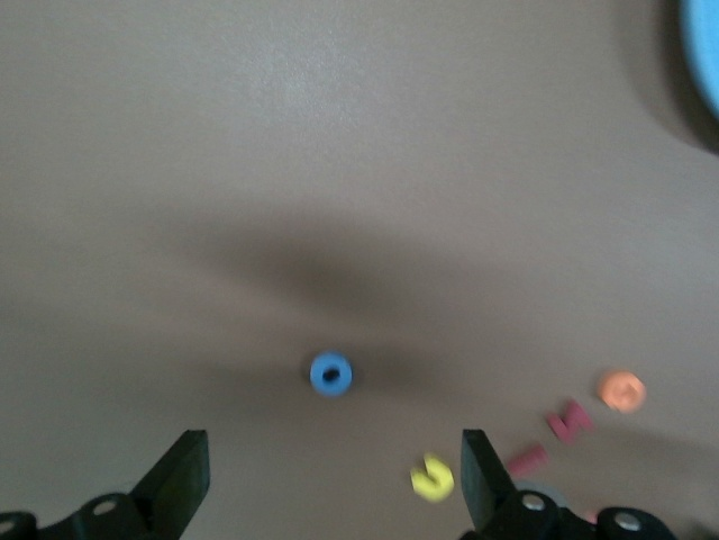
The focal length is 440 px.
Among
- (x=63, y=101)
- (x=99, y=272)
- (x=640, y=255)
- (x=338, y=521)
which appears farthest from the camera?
(x=338, y=521)

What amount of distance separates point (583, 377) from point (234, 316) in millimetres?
228

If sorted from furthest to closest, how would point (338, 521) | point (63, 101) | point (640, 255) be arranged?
point (338, 521) → point (640, 255) → point (63, 101)

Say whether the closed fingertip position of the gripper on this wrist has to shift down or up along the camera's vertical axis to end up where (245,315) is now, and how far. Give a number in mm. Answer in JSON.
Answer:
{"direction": "up", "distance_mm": 39}

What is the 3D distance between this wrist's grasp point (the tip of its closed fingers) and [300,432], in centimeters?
12.1

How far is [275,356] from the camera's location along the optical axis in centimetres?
26.1

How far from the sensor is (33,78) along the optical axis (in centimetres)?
21.1

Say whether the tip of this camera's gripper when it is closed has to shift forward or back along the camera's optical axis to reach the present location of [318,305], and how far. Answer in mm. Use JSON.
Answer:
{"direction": "forward", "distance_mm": 91}

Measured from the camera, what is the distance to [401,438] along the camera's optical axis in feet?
0.933

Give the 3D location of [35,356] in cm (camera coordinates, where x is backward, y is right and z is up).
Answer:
(-24.5, -18.6, -4.6)

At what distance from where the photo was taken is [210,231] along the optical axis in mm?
238

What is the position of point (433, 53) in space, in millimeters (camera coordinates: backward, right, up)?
(-227, 37, 116)

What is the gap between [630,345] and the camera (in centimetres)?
28.4

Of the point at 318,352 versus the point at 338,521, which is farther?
the point at 338,521

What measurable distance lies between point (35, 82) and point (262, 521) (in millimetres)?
286

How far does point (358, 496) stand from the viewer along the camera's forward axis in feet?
0.959

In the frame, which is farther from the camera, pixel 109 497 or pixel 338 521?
pixel 338 521

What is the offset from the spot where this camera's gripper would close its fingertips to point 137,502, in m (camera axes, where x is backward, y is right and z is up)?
(0.053, -0.048, 0.003)

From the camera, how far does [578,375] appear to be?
0.286 metres

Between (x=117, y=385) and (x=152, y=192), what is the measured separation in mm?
116

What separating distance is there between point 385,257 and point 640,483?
25.7 centimetres

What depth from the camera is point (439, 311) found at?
0.264 meters

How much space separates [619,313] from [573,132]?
11.9cm

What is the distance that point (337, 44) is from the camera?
22.1 cm

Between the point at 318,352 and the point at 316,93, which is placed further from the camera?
the point at 318,352

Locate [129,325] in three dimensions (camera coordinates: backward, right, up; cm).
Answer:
(-24.7, -13.3, -2.9)

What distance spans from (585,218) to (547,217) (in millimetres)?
24
